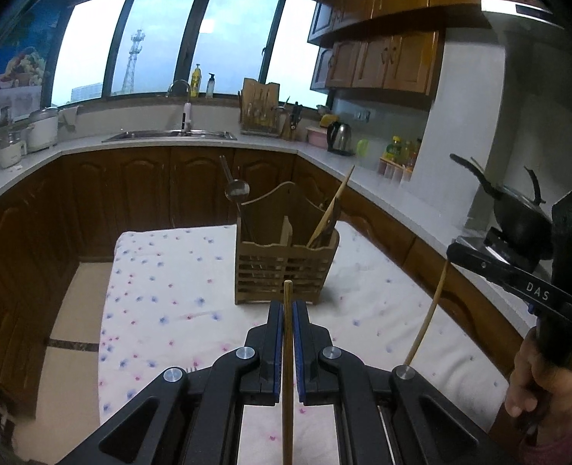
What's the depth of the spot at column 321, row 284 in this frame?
37.9 centimeters.
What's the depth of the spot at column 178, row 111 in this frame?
141.7 centimeters.
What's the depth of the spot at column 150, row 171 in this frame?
109.5 centimeters.
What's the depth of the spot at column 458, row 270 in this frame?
45.8 centimeters.
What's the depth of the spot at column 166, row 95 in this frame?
133.7 centimeters.
